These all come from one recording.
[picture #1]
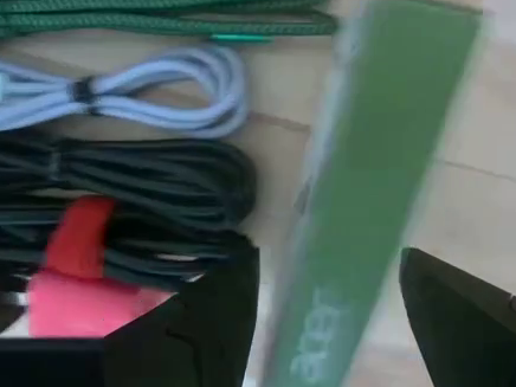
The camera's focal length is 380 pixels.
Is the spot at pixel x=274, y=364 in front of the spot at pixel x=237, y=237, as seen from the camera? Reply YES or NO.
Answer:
YES
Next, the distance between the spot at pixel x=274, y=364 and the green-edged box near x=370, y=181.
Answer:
4.1cm
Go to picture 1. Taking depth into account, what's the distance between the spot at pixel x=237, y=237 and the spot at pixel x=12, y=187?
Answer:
8.2cm
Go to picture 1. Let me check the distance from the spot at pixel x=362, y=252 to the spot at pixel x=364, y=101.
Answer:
2.4cm
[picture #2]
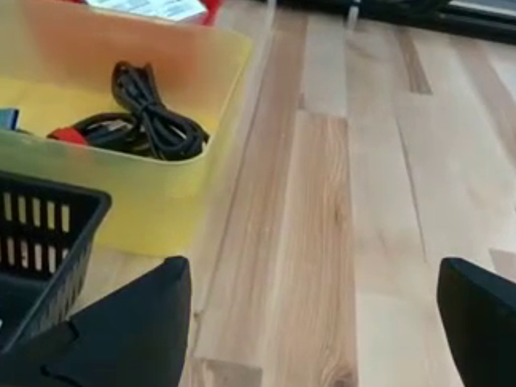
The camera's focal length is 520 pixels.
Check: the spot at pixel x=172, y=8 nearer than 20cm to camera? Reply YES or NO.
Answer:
NO
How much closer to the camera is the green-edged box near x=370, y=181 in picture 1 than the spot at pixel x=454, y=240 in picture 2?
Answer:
26.9cm
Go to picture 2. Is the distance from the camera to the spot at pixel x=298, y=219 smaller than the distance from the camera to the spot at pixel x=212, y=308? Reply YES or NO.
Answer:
NO
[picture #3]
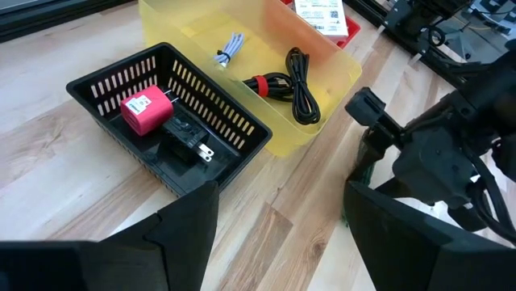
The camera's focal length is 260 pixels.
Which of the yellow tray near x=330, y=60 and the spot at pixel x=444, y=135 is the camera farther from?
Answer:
the yellow tray near x=330, y=60
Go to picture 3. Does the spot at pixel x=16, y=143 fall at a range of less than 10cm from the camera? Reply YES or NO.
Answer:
NO
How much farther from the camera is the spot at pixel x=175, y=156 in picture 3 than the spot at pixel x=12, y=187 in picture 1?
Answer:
13.1cm
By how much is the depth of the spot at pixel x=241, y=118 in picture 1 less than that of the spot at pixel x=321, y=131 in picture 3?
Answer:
24.3cm
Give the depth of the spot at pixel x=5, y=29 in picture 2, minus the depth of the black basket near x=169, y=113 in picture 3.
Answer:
13.3cm
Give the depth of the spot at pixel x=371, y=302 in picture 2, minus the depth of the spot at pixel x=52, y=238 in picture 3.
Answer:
6.9cm
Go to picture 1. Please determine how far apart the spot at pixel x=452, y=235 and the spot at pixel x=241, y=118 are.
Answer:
9.5cm
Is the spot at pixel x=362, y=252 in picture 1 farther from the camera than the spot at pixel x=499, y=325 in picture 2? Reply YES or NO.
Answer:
NO
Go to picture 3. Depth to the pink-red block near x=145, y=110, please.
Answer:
25.3cm
